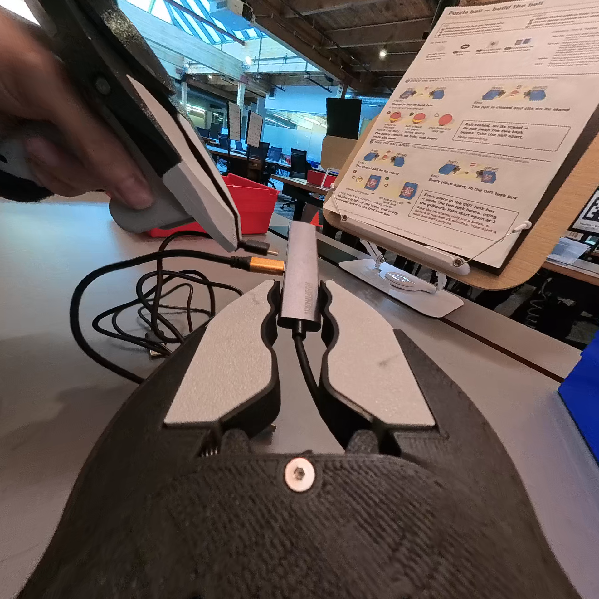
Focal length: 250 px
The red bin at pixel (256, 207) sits 55 cm from the camera.
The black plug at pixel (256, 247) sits 17 cm from the camera.
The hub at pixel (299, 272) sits 15 cm from the camera.
